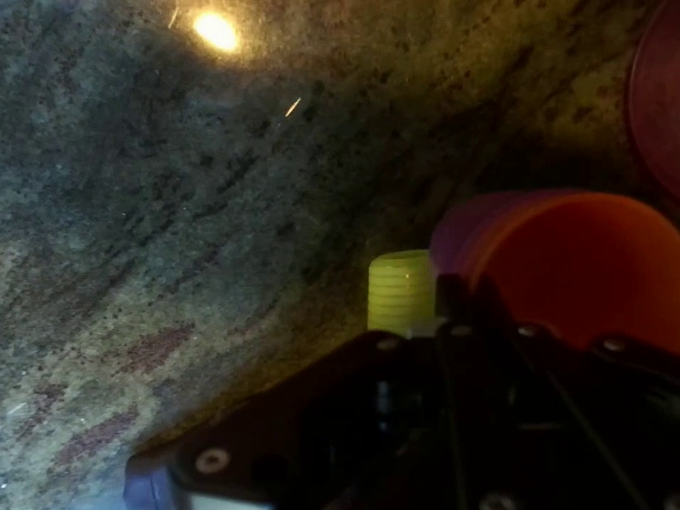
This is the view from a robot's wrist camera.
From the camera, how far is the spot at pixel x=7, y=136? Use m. The distance between the camera and the spot at pixel x=7, y=136 comes out to 0.369 metres.
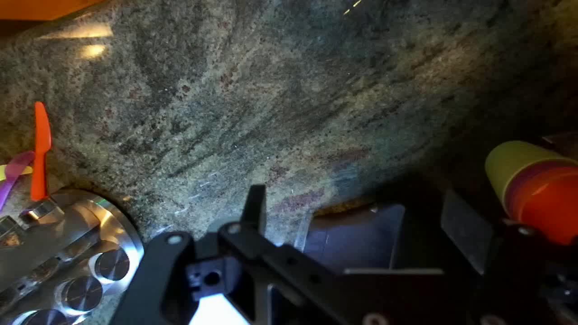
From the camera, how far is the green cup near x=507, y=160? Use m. The distance between the camera and the green cup near x=507, y=160 comes out to 0.339 metres.
